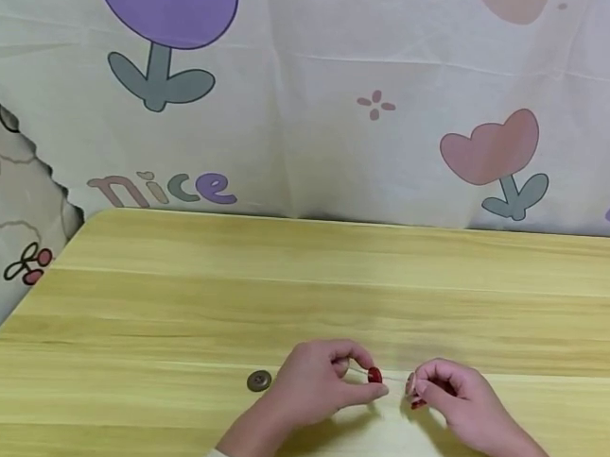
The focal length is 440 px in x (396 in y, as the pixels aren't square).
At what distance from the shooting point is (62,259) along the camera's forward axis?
28.25 inches

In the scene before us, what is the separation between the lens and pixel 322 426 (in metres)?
0.49

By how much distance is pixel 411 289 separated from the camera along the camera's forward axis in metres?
0.61

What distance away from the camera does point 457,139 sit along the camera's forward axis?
1.897 ft

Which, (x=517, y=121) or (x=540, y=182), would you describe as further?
(x=540, y=182)

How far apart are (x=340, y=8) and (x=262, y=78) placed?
136mm

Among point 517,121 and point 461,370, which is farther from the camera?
point 517,121

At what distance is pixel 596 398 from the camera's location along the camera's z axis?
0.46m

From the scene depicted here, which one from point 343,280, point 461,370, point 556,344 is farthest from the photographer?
point 343,280

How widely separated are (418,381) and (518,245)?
1.074 ft

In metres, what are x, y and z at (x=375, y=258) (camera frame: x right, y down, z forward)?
(0.103, 0.050, 0.656)

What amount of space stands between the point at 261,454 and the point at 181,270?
34.4cm

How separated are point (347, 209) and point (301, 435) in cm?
36.9

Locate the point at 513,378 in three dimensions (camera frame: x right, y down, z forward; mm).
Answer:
(250, 207, 493)

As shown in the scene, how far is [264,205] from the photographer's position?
0.74 meters

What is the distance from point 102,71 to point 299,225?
32.2cm

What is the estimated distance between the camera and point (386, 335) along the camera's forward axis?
22.27 inches

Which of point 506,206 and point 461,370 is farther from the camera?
point 506,206

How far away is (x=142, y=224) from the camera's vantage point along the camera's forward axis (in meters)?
0.76

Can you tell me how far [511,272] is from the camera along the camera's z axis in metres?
0.60

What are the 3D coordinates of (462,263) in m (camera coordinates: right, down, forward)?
(0.232, 0.059, 0.628)

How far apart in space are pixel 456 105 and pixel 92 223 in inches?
22.56

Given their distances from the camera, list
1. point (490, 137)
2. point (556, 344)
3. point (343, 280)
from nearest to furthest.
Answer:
point (556, 344) < point (490, 137) < point (343, 280)
